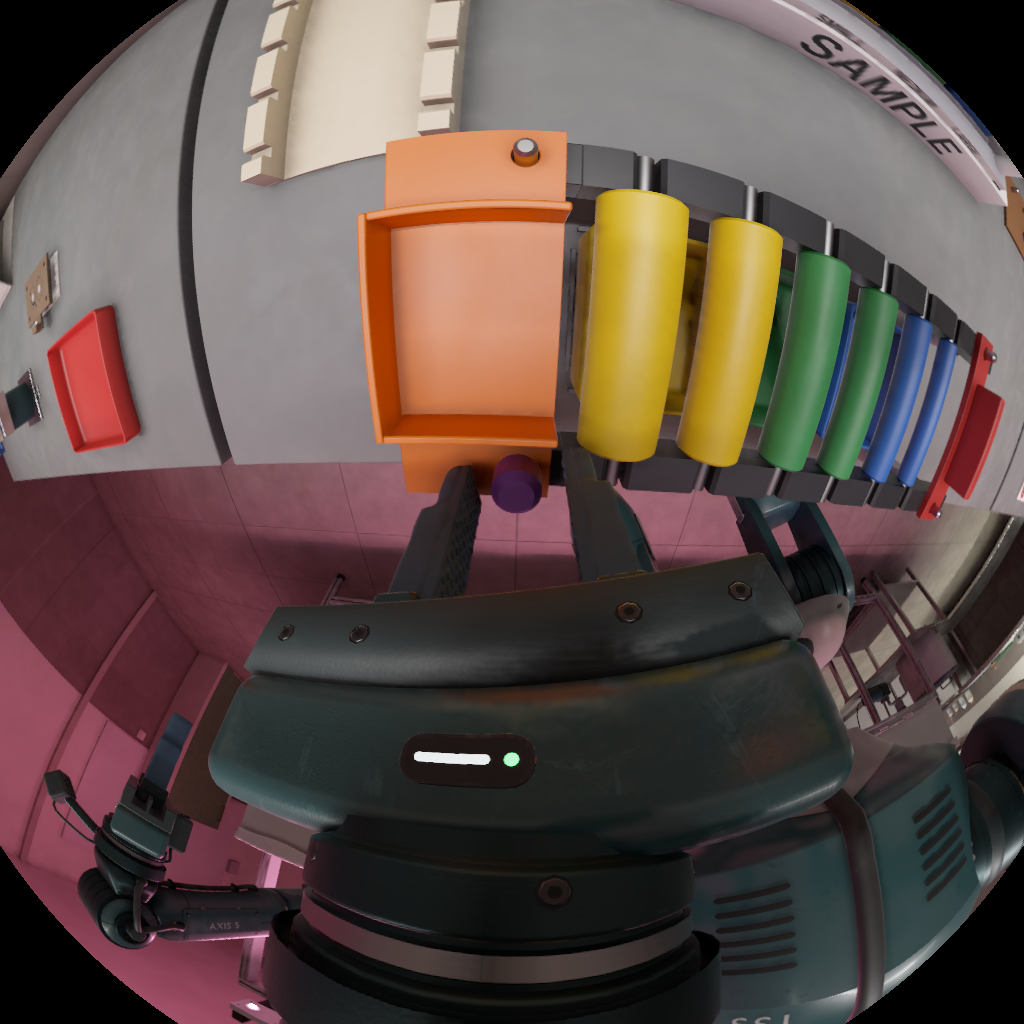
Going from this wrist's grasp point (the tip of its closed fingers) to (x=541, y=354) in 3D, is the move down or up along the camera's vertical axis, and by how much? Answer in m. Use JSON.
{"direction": "up", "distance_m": 0.043}

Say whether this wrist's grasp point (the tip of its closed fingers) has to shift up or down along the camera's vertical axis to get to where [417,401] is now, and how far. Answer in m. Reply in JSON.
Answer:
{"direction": "up", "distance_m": 0.029}

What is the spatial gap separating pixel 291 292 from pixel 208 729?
358.1 cm

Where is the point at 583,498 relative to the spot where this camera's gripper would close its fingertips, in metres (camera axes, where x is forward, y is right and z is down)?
(-0.042, 0.018, 0.010)

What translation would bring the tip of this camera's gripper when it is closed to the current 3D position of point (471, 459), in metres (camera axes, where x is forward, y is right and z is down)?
(0.000, -0.020, -0.008)

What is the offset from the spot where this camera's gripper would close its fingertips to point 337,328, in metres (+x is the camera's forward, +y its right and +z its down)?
(0.070, -0.129, -0.118)

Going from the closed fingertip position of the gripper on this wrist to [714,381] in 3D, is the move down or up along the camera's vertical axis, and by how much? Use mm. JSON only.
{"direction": "up", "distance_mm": 39}

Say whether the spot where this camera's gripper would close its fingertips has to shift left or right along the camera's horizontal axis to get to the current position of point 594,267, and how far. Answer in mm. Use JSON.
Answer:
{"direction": "right", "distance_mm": 28}

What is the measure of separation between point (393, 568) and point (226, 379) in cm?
137.3

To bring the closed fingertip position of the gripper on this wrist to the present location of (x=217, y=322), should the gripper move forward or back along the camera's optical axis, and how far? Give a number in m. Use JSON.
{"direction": "forward", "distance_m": 0.058}

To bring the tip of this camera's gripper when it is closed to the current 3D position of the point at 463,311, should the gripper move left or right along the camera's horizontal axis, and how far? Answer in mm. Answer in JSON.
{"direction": "left", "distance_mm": 21}

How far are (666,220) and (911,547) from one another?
9.375 feet

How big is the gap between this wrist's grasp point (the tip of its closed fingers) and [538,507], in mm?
1175

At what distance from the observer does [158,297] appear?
18.6cm

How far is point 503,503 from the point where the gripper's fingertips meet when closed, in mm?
16

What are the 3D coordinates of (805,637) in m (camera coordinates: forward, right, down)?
(0.305, 0.330, 0.141)

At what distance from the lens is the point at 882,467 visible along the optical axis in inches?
5.58

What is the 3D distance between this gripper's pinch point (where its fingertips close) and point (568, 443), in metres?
0.029

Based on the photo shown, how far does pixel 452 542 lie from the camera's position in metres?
0.111

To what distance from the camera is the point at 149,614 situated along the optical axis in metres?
1.863
